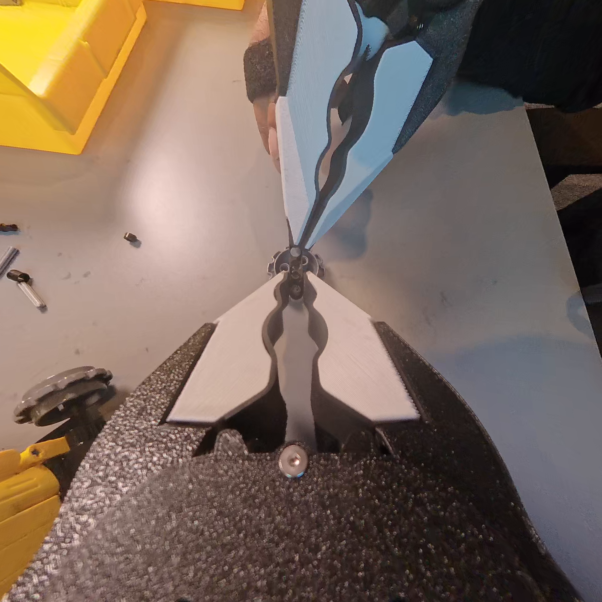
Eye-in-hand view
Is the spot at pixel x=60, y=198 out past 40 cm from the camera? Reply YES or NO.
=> NO
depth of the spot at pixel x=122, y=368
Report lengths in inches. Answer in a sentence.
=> The spot at pixel x=122, y=368 appears at a camera distance of 6.3 in.
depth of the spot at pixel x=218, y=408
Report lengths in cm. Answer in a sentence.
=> Looking through the camera, the spot at pixel x=218, y=408 is about 6.6 cm away.
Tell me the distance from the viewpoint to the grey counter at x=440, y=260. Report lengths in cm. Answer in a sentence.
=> From the viewpoint of this photo, the grey counter at x=440, y=260 is 19.2 cm away.
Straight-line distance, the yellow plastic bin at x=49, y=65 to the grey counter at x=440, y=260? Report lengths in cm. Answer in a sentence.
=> The Euclidean distance from the yellow plastic bin at x=49, y=65 to the grey counter at x=440, y=260 measures 29.9 cm.
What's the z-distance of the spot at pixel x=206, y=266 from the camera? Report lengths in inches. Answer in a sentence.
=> The camera sees the spot at pixel x=206, y=266 at a depth of 7.3 in.
